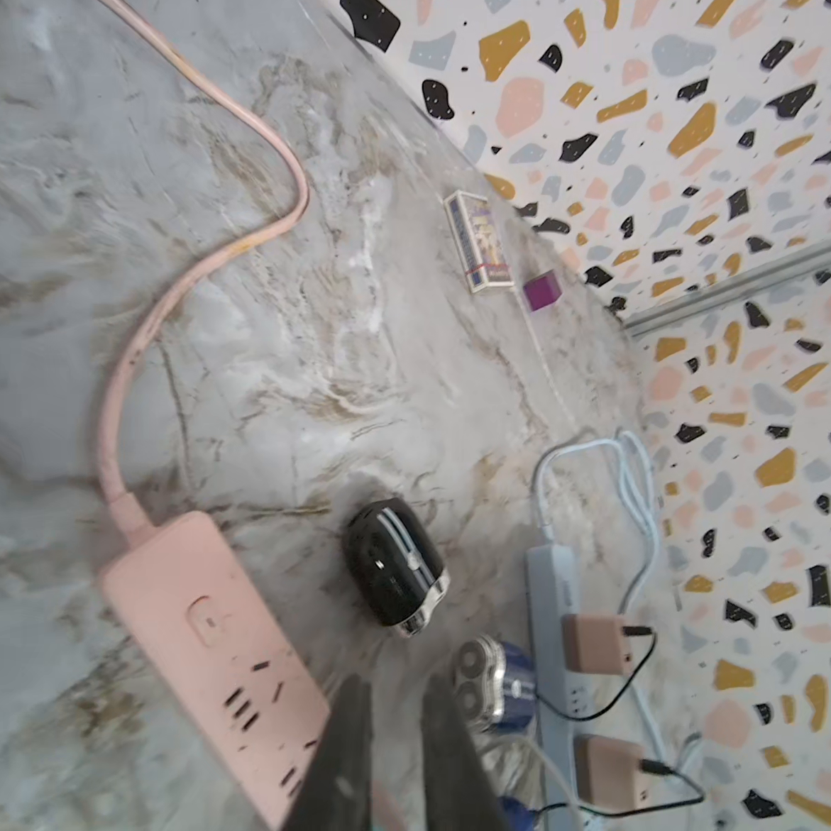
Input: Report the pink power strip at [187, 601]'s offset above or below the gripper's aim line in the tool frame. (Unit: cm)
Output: down by 4.9 centimetres
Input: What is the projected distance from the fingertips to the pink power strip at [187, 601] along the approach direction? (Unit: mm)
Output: 72 millimetres
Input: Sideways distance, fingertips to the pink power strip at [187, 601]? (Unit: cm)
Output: left by 8.0 centimetres
